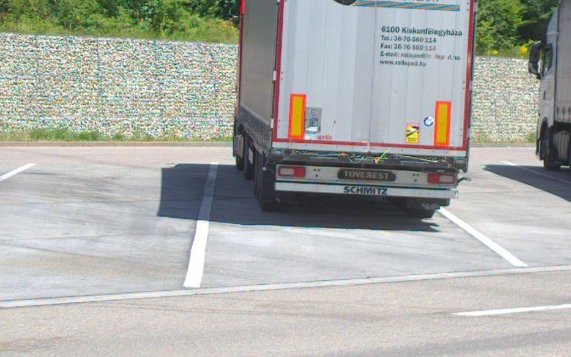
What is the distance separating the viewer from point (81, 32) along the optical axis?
5409 centimetres

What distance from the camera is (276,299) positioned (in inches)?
704

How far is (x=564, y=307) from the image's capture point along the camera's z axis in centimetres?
1730

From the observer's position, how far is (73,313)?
53.4 feet

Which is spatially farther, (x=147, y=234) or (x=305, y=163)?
(x=305, y=163)

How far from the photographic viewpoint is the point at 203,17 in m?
57.6

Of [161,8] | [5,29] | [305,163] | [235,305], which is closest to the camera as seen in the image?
[235,305]

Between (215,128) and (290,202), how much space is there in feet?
85.1

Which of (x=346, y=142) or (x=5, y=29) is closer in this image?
(x=346, y=142)

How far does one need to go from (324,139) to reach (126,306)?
32.6 ft

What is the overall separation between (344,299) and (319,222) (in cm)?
941

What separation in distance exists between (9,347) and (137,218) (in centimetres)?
1318

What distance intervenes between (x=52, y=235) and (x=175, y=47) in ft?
102

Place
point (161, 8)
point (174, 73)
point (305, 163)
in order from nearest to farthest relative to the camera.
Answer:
1. point (305, 163)
2. point (174, 73)
3. point (161, 8)

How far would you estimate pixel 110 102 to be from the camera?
52807 millimetres

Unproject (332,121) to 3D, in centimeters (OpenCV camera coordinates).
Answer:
(59, -71, 2666)

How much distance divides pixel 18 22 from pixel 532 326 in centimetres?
3851

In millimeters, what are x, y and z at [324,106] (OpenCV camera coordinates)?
(491, -908, 26624)

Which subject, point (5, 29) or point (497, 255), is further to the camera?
point (5, 29)

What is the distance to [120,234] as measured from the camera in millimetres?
24100

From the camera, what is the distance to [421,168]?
28.8 metres

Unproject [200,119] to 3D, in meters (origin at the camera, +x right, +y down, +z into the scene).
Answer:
(-2.22, -1.54, 54.82)

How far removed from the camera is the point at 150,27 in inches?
2239
